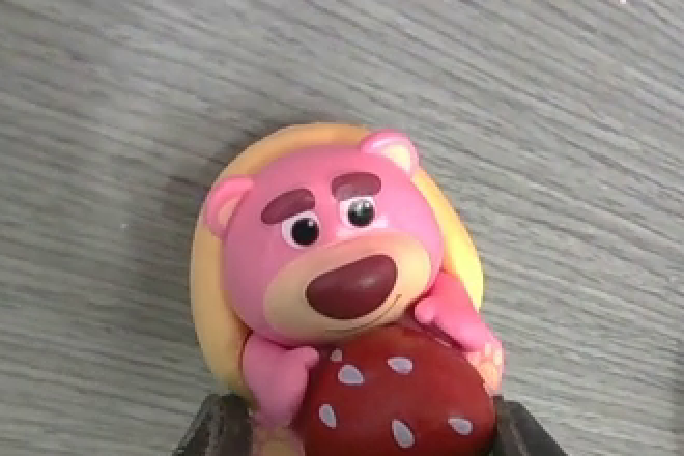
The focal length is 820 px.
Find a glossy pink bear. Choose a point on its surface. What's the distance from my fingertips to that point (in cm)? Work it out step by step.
Where the fingertips would meet: at (377, 427), depth ≈ 14.9 cm
Glossy pink bear: at (332, 239), depth ≈ 12.0 cm
Forward = object depth - fingertip depth = 12.0 - 14.9 = -2.9 cm
Right of the fingertips ≈ -0.6 cm
Down from the fingertips ≈ -3.1 cm
Distance = √(forward² + right² + down²) = √((-2.9)² + (-0.6)² + (-3.1)²) = 4.3 cm
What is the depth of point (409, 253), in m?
0.123
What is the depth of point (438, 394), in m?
0.119
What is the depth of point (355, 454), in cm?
11.7
